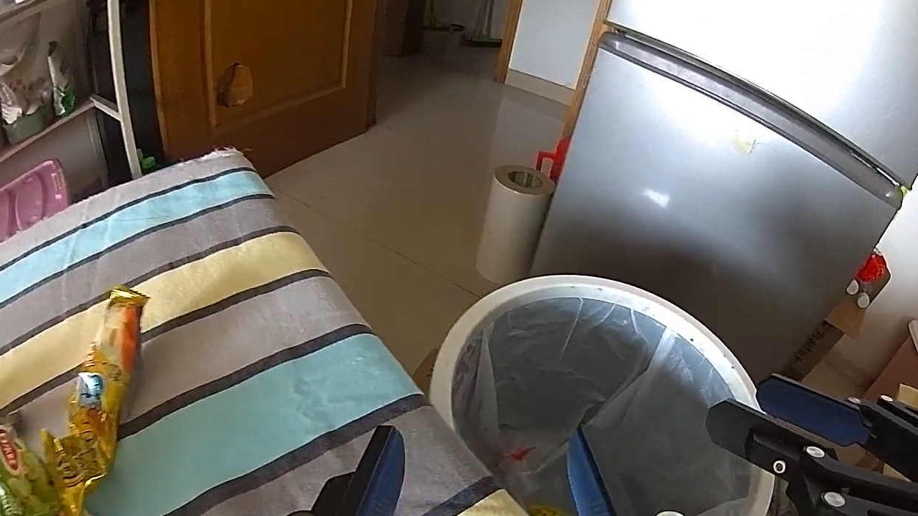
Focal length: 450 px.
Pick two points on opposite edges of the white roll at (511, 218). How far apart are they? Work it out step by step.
Real span: about 27.3 cm
Edges: (492, 281), (528, 167)
Span in the image = sqrt((528 - 492)^2 + (281 - 167)^2) = 120 px
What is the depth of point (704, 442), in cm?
32.7
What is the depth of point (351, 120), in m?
1.41
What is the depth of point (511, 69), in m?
2.25
